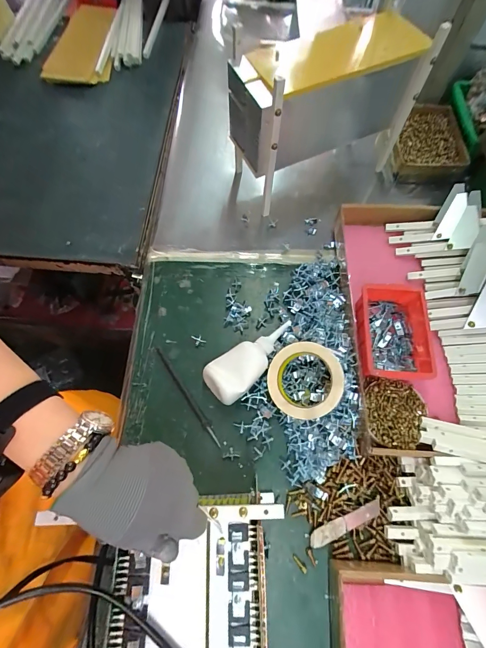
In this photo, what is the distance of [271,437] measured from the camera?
1.571ft

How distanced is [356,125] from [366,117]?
0.02m

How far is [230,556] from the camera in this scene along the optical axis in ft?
1.04

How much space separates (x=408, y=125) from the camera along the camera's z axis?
0.67 meters

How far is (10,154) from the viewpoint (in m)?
0.77

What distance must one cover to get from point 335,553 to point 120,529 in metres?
0.31

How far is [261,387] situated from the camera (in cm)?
50.7

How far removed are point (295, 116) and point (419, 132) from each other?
333mm

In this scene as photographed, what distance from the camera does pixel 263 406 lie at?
496 mm

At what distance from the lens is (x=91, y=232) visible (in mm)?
643

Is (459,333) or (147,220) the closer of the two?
(459,333)

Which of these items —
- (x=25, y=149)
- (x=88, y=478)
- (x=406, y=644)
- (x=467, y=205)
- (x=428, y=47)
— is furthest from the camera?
(x=25, y=149)

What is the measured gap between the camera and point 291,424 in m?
0.48

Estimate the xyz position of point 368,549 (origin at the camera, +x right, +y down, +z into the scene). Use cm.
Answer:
(16.7, 29.9, 42.7)

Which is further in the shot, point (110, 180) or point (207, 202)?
point (207, 202)

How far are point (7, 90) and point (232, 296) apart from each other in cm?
83.3

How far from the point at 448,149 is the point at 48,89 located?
955 millimetres

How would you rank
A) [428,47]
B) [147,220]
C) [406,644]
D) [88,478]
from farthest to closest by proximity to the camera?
[147,220] → [428,47] → [406,644] → [88,478]

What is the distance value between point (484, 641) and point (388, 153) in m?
0.76

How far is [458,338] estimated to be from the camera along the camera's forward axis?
51.2cm

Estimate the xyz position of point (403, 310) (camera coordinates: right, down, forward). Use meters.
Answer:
(0.266, -0.022, 0.532)

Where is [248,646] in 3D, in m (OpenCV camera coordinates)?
(0.005, 0.291, 0.290)

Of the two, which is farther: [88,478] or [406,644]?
[406,644]
